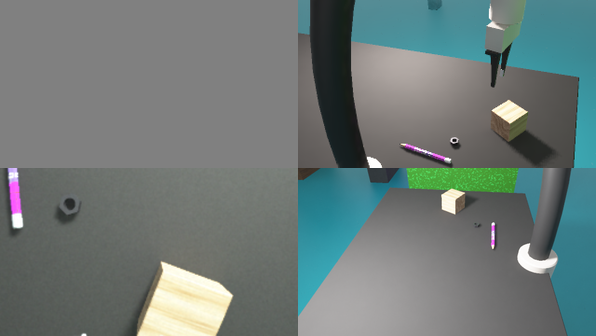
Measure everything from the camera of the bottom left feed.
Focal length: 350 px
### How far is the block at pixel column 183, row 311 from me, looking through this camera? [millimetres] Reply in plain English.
The distance between the lens and the block at pixel column 183, row 311 is 248 millimetres.

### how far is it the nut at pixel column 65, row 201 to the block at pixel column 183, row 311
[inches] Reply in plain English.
Taking depth into account, the nut at pixel column 65, row 201 and the block at pixel column 183, row 311 are 5.2 inches apart.

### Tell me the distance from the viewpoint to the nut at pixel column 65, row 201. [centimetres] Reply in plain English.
The nut at pixel column 65, row 201 is at a depth of 28.9 centimetres.

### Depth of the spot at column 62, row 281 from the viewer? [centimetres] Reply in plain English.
The depth of the spot at column 62, row 281 is 30.0 centimetres.

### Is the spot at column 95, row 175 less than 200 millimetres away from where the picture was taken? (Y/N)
N

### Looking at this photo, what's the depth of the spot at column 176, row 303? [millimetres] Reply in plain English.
Along the camera's viewing axis, the spot at column 176, row 303 is 247 millimetres out.

